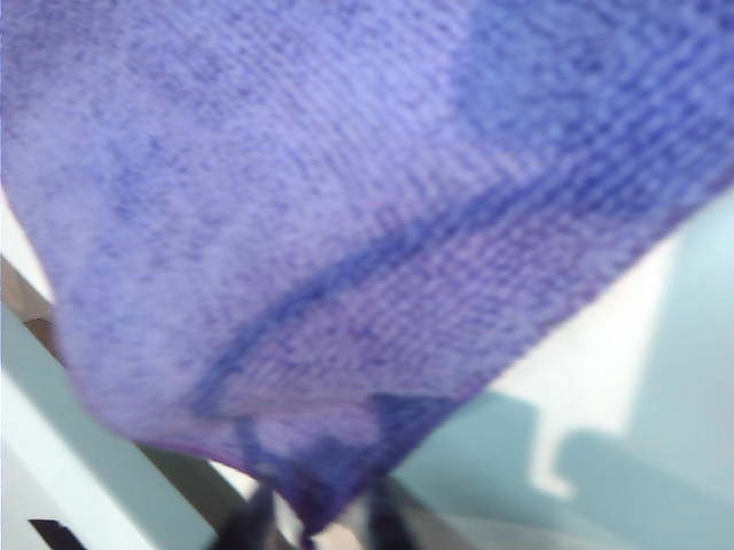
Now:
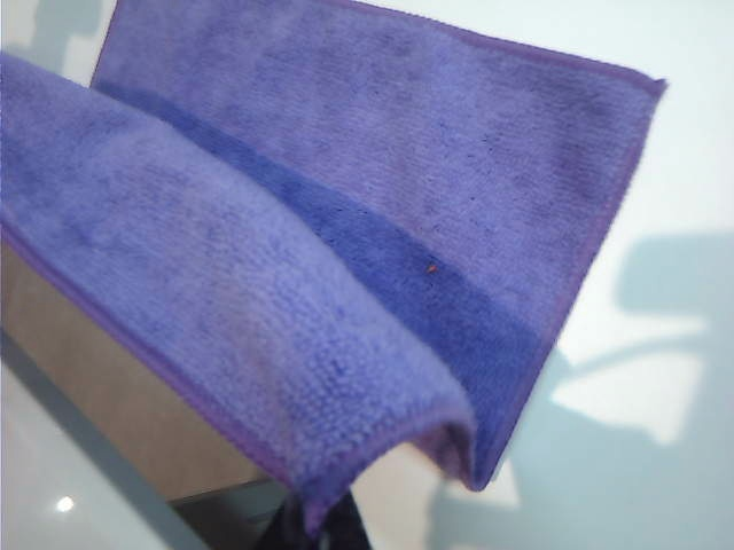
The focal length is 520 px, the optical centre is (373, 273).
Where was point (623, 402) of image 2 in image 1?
out of view
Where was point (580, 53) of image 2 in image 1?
out of view
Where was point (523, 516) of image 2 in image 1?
out of view
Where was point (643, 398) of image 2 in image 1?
out of view
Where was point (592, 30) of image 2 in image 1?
out of view
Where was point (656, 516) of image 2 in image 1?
out of view
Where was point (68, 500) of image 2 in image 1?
out of view
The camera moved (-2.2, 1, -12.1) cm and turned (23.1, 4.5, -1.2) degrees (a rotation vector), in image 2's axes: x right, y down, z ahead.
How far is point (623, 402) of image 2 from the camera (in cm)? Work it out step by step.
Match in image 1: out of view, so can't triangulate
Depth by eye ≈ 16.8 cm
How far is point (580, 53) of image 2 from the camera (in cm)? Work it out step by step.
Match in image 1: out of view, so can't triangulate
Depth by eye ≈ 18.3 cm
